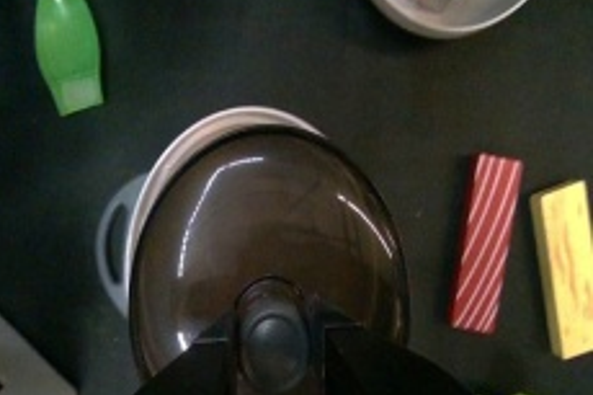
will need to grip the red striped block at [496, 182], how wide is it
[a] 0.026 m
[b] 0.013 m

[a] 0.026 m

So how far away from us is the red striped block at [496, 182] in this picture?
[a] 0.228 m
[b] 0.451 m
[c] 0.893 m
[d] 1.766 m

[a] 0.228 m

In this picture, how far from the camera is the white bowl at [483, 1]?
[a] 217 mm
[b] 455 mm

[a] 217 mm

